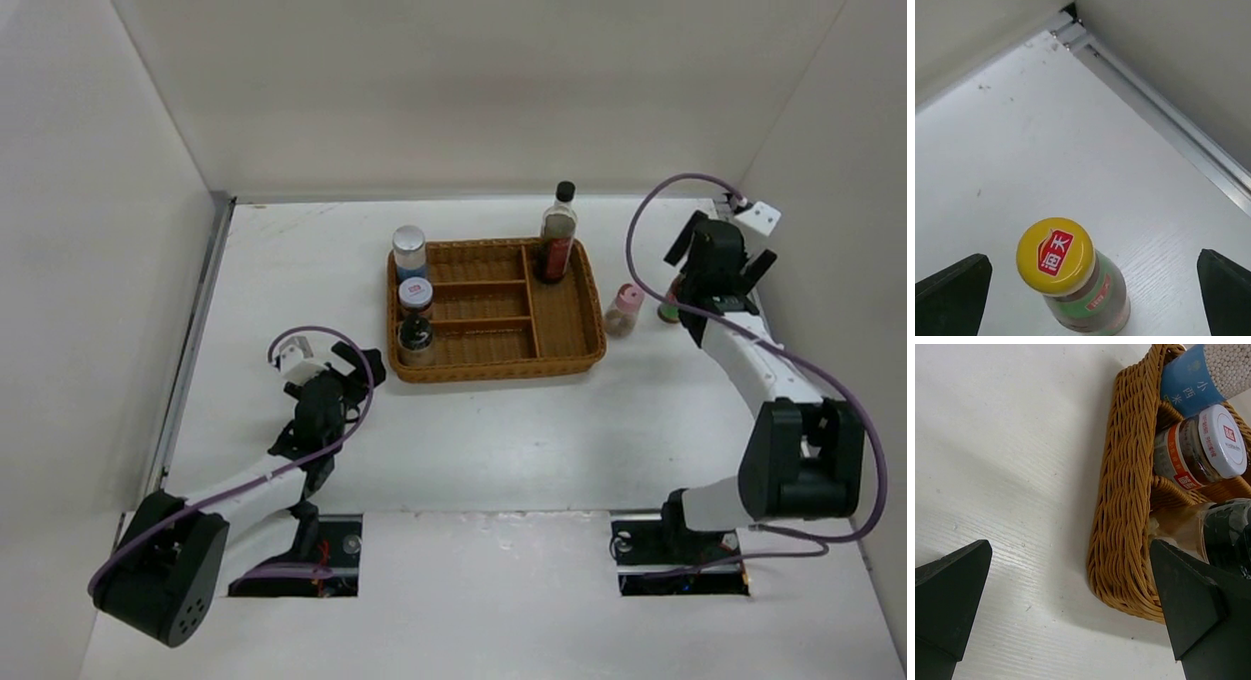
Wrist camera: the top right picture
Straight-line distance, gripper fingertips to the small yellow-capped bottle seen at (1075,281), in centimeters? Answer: Measured at the fingertips, my distance to the small yellow-capped bottle seen at (1075,281) is 1.1 cm.
